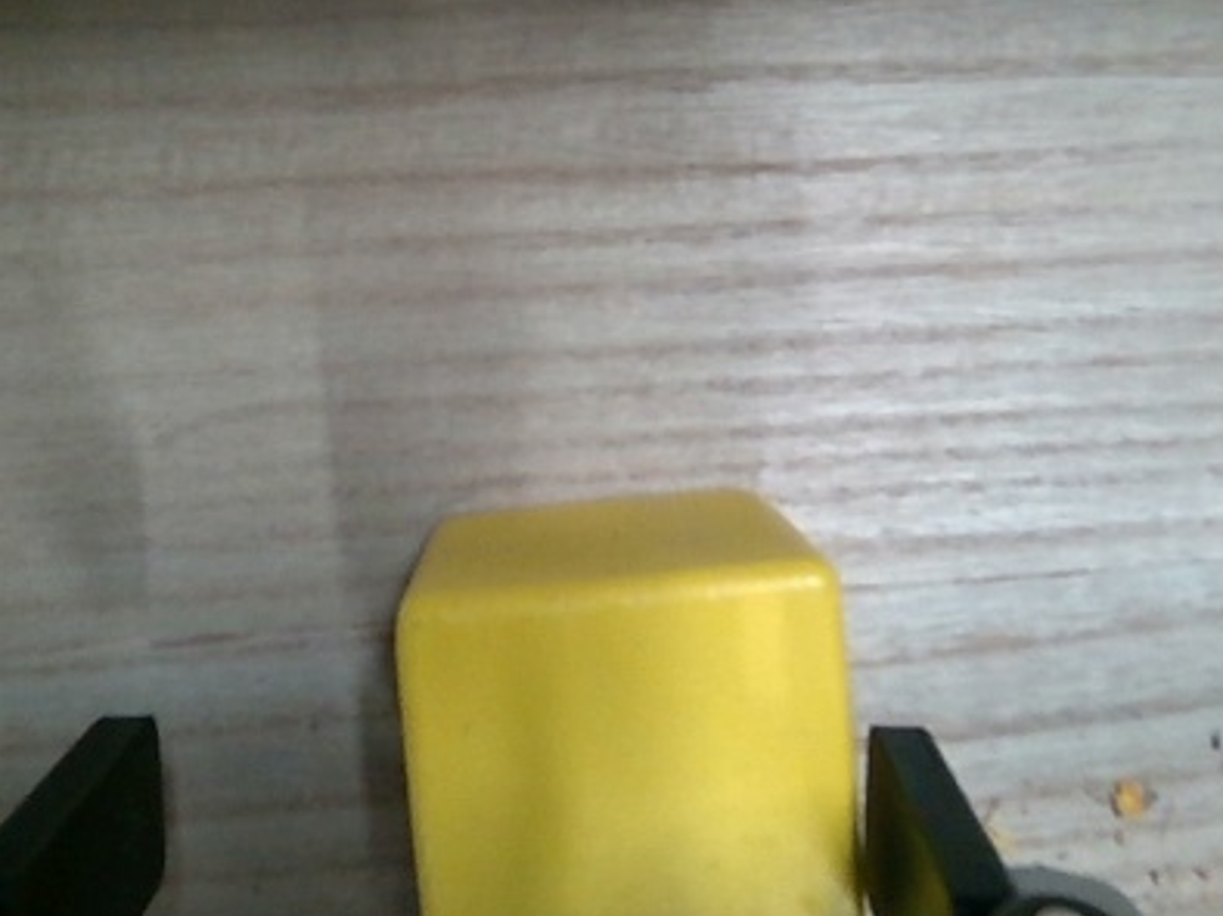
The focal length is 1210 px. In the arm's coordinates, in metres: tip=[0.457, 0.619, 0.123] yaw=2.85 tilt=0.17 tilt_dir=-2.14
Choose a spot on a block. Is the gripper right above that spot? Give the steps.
Block: at (628, 678)
Where the gripper would land: (524, 755)
Offset right in the image ≈ 0.011 m
Offset up in the image ≈ 0.018 m
Image right, in the arm's axes = (cos(yaw), sin(yaw)) = (cos(2.85), sin(2.85)) = (-0.958, 0.287)
Image up, in the arm's axes = (-sin(yaw), cos(yaw)) = (-0.287, -0.958)
Move = offset right × image right + offset up × image up = 0.011 × (-0.958, 0.287) + 0.018 × (-0.287, -0.958) = (-0.016, -0.014) m
Target = tip + move = (0.457, 0.619) + (-0.016, -0.014) = (0.441, 0.605) m
Length of the move = √((-0.016)² + (-0.014)²) = 0.021 m
Lined up (within 0.02 m)? 0.021 ≥ 0.02, so no
